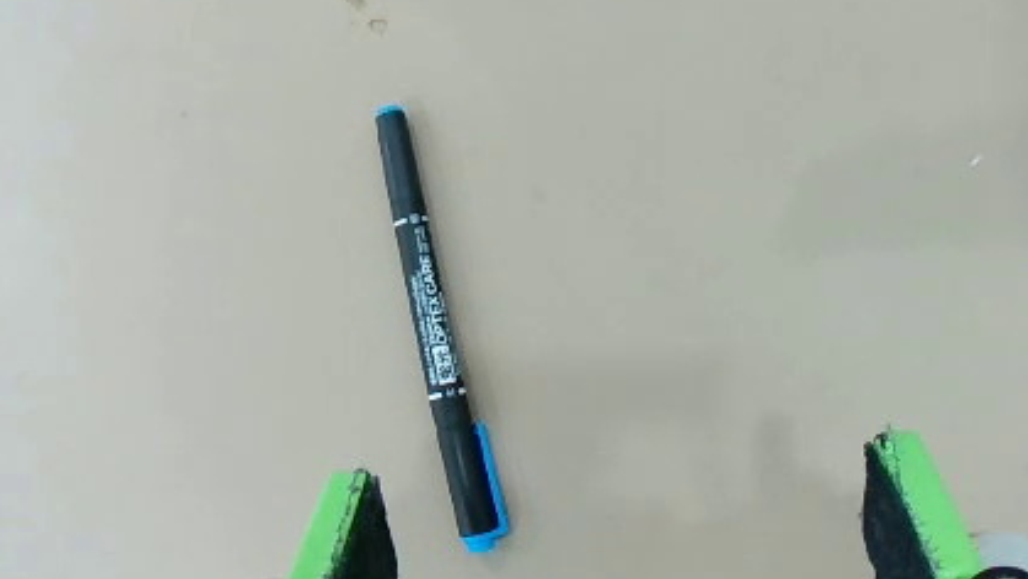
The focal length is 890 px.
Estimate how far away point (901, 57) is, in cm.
24.3
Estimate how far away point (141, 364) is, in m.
0.274
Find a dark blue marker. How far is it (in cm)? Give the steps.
Location: (433, 332)
Opposite edges: (388, 106), (488, 548)
Span in pixels = √((488 − 388)² + (548 − 106)²) = 453 px
Actual span ≈ 13.2 cm
Depth = focal length × actual span ÷ span in pixels = 890 × 13.2 ÷ 453 = 25.9 cm
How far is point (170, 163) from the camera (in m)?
0.279
